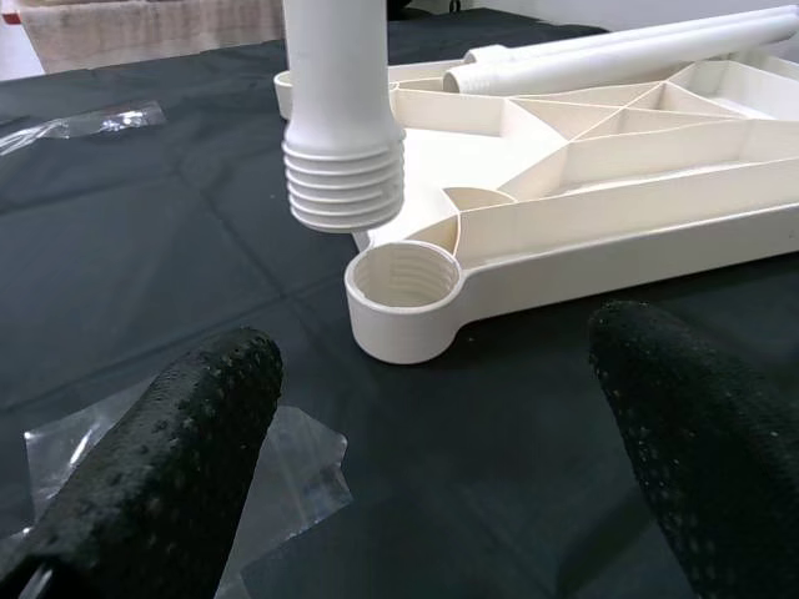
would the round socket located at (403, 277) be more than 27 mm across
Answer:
Yes.
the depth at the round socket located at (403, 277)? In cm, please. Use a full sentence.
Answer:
Along the camera's viewing axis, the round socket located at (403, 277) is 25.9 cm out.
